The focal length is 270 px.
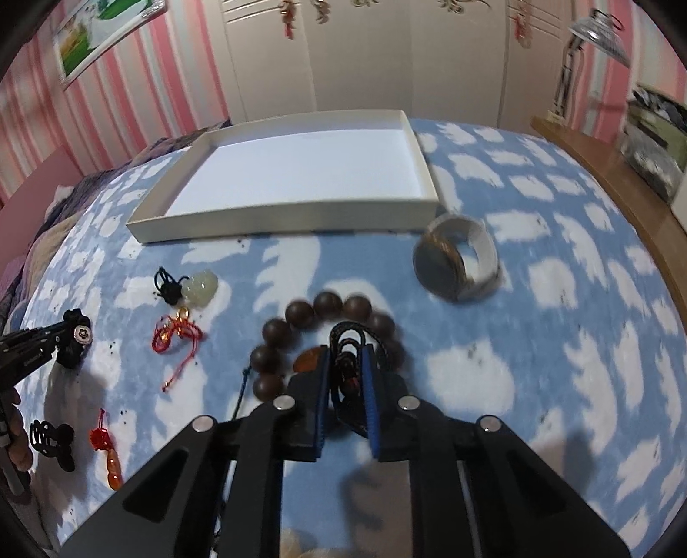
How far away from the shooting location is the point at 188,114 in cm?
138.8

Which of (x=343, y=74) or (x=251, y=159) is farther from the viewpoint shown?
(x=343, y=74)

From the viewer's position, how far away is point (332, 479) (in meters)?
0.115

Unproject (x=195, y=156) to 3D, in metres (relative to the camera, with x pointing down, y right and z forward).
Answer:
(-0.195, -0.235, 0.344)

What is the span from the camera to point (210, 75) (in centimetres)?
119.0

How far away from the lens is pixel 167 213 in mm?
280

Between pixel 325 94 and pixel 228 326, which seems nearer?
pixel 228 326

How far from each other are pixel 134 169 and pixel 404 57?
0.983m

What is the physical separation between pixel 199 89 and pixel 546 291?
2.015m

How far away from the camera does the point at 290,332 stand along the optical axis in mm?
163

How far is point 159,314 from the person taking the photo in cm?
18.9

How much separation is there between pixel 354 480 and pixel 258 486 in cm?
10.0

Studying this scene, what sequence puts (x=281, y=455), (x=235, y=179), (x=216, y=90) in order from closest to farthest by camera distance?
(x=281, y=455)
(x=235, y=179)
(x=216, y=90)

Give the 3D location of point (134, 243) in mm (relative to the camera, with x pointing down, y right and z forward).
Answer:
(-46, -262, 258)

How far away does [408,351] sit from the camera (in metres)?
0.159

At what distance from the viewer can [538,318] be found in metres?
0.159

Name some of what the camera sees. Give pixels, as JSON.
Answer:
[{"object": "dark braided cord", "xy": [346, 344]}]

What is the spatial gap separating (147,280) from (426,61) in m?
1.129
